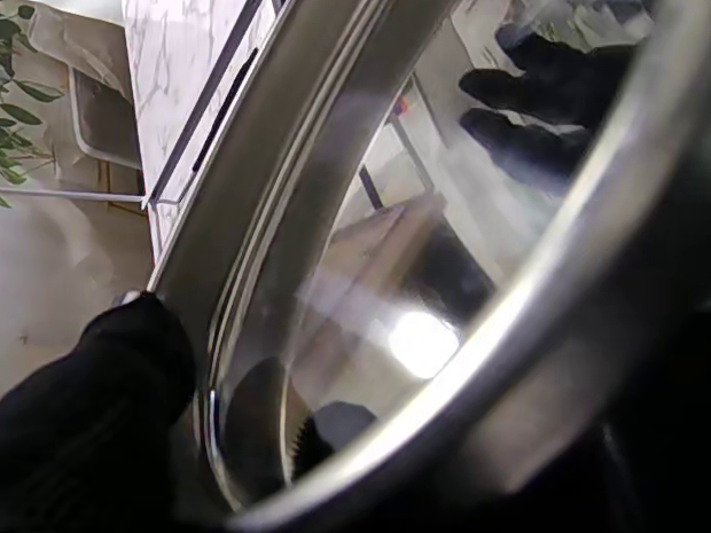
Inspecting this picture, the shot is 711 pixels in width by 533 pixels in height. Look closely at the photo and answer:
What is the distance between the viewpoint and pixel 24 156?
2.528ft

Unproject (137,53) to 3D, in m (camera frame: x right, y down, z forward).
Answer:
(-0.241, -0.240, 0.668)

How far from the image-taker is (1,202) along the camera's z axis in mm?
725

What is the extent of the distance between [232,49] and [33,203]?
0.461 meters

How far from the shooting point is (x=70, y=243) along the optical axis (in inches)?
30.10

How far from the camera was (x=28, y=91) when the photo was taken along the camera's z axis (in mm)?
825

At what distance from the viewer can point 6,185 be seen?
73.3 centimetres

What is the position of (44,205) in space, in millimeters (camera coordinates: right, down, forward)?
(-406, -82, 759)

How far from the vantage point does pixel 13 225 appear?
0.723 metres

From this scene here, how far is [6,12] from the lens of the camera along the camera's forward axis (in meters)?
0.869

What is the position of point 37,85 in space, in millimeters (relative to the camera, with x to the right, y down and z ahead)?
(-463, -270, 845)

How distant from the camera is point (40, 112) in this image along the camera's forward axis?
823 mm

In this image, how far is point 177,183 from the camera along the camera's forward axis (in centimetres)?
53.0
